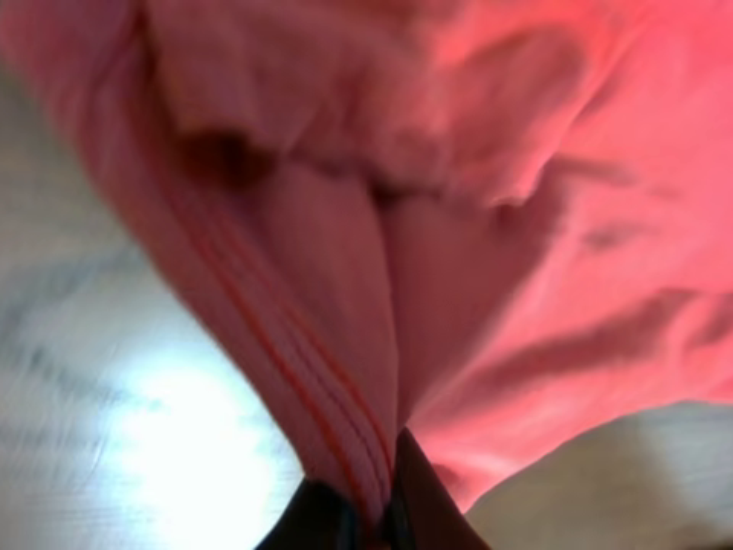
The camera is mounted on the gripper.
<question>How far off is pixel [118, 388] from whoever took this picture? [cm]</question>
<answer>18.4 cm</answer>
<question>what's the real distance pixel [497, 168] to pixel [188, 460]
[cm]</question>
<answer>17.4 cm</answer>
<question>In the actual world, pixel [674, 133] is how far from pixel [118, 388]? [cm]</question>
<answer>26.5 cm</answer>
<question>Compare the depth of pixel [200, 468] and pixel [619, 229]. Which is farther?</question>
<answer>Pixel [619, 229]</answer>
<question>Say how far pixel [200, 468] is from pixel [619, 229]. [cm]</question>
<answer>21.7 cm</answer>
